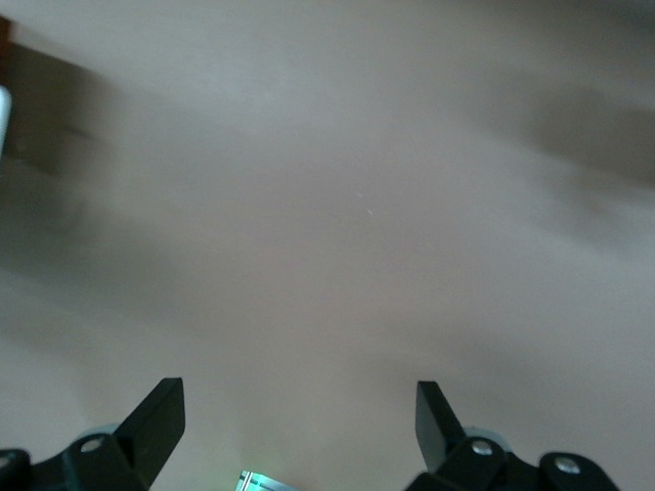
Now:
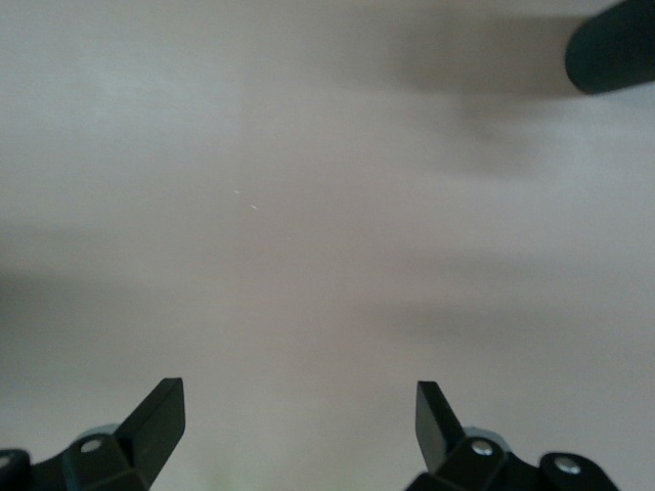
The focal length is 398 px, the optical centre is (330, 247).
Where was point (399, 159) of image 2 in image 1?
[510, 206]
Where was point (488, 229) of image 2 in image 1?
[571, 290]
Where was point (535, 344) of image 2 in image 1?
[585, 409]
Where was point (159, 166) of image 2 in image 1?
[301, 154]
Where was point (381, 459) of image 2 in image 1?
[408, 473]
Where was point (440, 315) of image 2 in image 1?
[504, 355]
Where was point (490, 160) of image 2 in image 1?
[592, 229]
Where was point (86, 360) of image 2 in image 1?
[181, 301]
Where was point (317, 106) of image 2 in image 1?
[452, 142]
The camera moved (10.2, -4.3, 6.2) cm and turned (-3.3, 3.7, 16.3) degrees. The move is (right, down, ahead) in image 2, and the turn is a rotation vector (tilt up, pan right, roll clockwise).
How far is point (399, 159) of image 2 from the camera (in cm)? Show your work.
In image 1: (510, 206)
Lens distortion: small
Without the rotation = (510, 206) rotated by (3.3, -3.7, -16.3) degrees = (461, 140)
Disparity in x = 461 - 399 = 62 px
Pixels from centre = 461 - 330 = 131 px
Depth = (focal length * move right - pixels from centre * move ahead) / disparity = (398 * 10.2 - 131 * 6.2) / 62 = (4059.6 - 812.2) / 62 = 3247.4 / 62 = 52.4 cm
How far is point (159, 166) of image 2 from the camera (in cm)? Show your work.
In image 1: (301, 154)
Lens distortion: small
Without the rotation = (301, 154) rotated by (3.3, -3.7, -16.3) degrees = (246, 145)
Disparity in x = 246 - 159 = 87 px
Pixels from centre = 246 - 330 = -84 px
Depth = (focal length * move right - pixels from centre * move ahead) / disparity = (398 * 10.2 - (-84) * 6.2) / 87 = (4059.6 - (-520.8)) / 87 = 4580.4 / 87 = 52.6 cm
